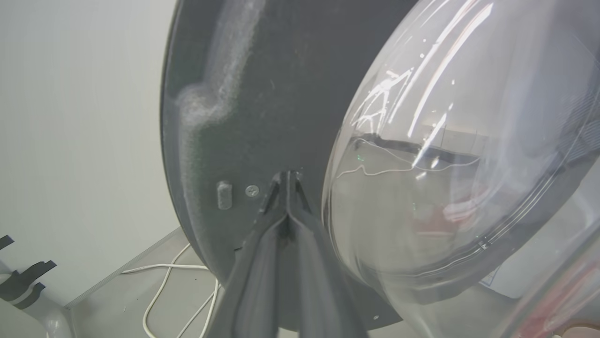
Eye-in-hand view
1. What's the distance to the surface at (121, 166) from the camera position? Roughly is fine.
21 inches.
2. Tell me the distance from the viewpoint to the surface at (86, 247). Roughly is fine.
21 inches.
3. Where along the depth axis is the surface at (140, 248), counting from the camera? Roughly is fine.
26 inches.
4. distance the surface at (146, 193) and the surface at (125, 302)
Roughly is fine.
13 inches.
